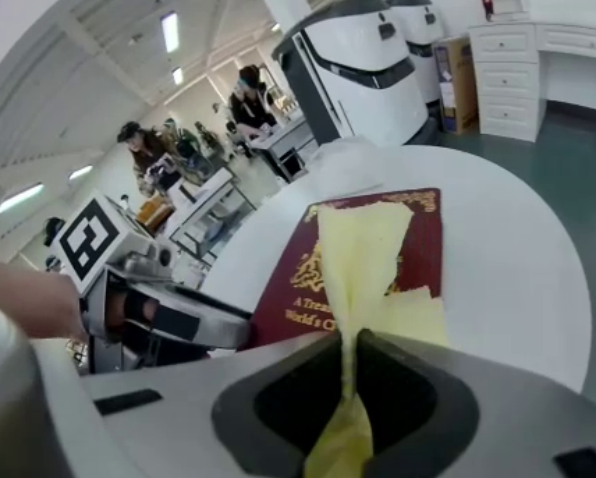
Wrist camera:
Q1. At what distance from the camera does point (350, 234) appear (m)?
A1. 0.11 metres

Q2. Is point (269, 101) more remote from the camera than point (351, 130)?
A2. yes

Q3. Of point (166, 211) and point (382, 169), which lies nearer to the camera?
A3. point (382, 169)

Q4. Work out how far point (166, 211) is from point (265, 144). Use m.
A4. 5.28 metres

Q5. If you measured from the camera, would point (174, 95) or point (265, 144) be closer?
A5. point (265, 144)

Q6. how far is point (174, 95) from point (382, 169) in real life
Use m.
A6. 6.12 metres

